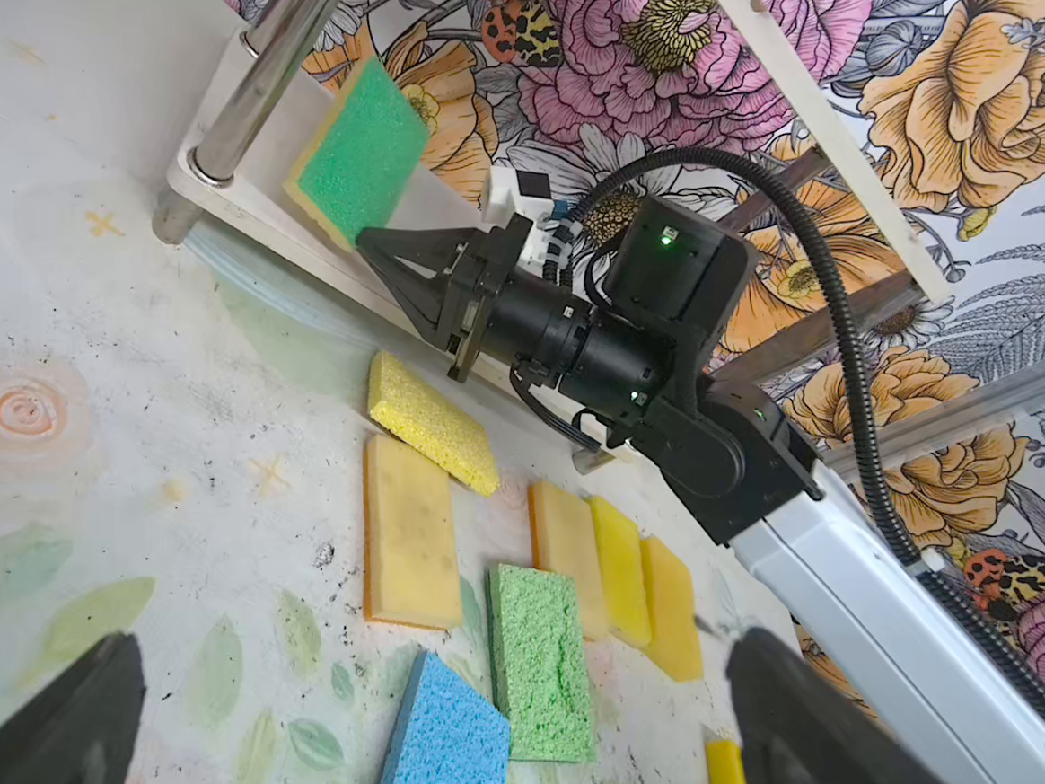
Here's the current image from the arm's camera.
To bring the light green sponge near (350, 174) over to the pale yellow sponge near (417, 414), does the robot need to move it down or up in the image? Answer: down
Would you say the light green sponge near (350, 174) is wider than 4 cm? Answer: Yep
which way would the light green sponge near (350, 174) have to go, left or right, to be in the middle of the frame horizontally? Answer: right
